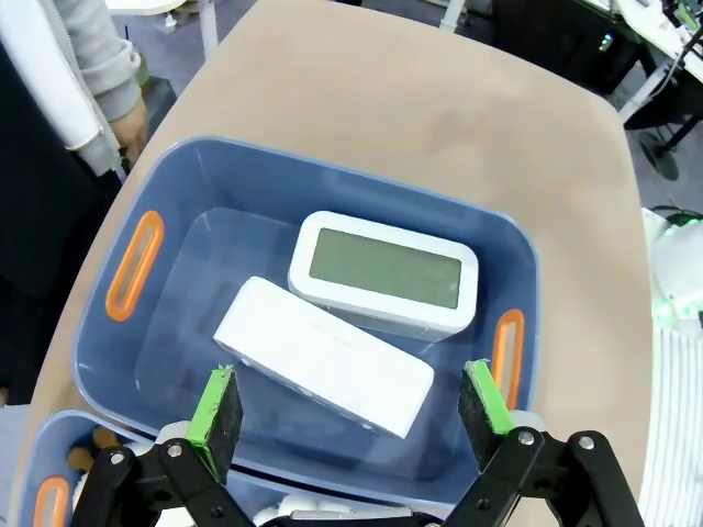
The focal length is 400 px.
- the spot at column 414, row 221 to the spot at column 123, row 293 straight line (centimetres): 21.5
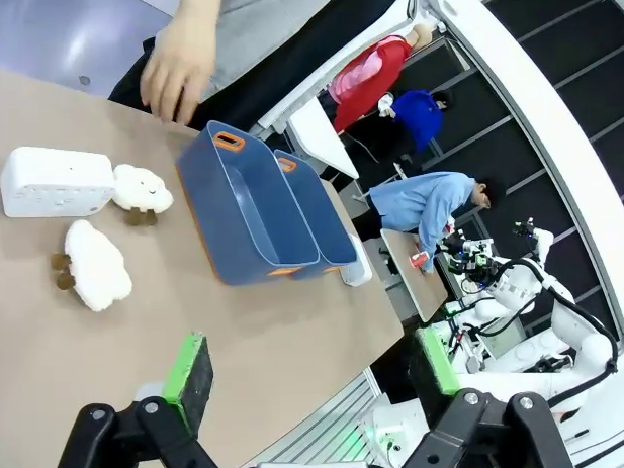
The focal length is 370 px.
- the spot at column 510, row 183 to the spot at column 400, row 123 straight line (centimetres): 216.1
